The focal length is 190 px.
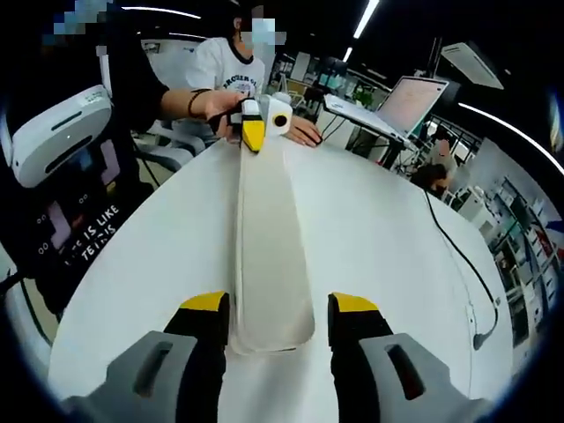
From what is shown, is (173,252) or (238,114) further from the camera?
(238,114)

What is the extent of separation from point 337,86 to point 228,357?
4.470 metres

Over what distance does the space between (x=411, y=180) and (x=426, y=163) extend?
276 mm

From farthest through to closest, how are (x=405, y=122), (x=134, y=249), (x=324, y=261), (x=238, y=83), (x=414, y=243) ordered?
1. (x=238, y=83)
2. (x=405, y=122)
3. (x=414, y=243)
4. (x=324, y=261)
5. (x=134, y=249)

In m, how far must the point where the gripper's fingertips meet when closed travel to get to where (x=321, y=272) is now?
0.072

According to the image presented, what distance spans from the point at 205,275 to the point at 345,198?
0.830 ft

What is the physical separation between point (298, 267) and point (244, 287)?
0.133 feet

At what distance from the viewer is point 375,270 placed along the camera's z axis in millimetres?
208

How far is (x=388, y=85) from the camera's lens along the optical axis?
346.2 centimetres

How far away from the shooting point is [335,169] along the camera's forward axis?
0.386 metres

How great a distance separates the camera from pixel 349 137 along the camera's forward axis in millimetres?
1702

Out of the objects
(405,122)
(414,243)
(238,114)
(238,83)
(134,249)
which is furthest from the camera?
(238,83)

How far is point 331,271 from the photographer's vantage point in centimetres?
19.3

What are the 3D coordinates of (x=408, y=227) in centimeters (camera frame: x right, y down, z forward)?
(25.6, 3.4, 30.4)

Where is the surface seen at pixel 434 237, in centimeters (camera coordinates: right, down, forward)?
(35.8, 6.1, 31.4)

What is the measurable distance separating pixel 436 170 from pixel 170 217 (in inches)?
88.25

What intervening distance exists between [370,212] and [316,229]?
0.132 m

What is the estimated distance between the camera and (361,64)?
11.047 ft

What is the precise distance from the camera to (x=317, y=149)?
0.448 meters

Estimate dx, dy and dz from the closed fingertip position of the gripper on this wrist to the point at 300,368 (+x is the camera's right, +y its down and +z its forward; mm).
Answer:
(6, 75, -16)

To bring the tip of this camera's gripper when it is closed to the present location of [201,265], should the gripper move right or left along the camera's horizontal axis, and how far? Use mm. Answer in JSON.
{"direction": "left", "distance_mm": 85}

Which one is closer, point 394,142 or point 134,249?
point 134,249

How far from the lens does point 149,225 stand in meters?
0.172

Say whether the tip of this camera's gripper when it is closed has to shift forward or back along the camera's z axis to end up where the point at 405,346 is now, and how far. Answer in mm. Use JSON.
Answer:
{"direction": "back", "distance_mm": 84}

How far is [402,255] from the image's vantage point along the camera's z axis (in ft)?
0.794

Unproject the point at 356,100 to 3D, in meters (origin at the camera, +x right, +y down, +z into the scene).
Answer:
(1.337, -1.910, 2.618)

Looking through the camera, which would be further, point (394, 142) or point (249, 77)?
point (249, 77)
